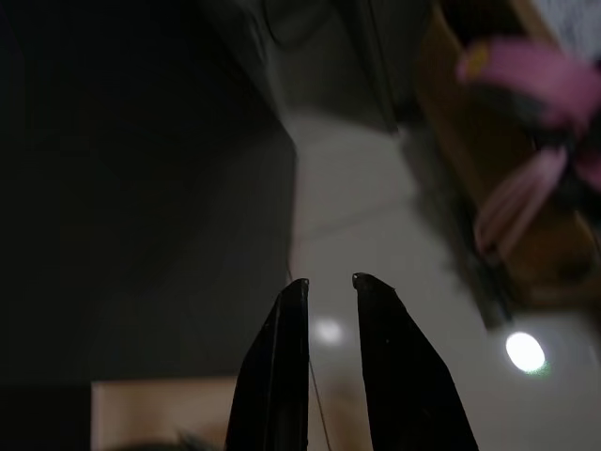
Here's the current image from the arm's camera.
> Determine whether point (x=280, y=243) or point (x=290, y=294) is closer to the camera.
point (x=290, y=294)
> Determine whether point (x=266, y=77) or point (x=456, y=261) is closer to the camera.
point (x=456, y=261)
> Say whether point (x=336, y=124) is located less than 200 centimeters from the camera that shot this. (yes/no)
yes
